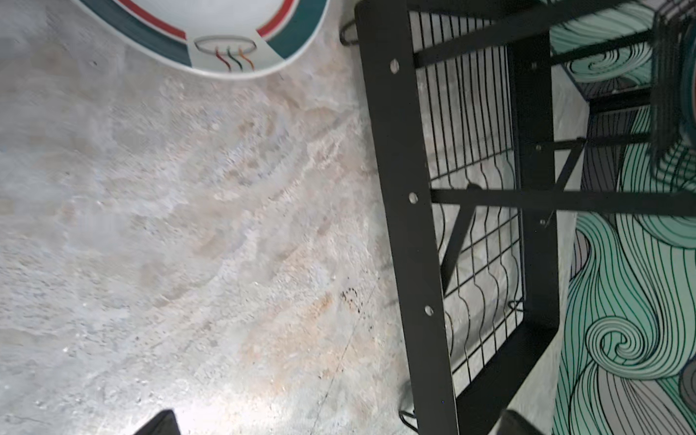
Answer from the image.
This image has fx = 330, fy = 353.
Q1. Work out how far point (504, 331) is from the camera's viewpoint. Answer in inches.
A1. Roughly 20.1 in.

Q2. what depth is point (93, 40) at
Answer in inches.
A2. Approximately 7.1 in.

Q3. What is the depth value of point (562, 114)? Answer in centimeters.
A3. Depth: 65.7 cm.

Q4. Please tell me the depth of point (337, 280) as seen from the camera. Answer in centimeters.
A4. It's 29.4 cm away.

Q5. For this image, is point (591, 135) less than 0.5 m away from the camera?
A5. no

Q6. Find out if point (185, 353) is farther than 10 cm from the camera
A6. yes

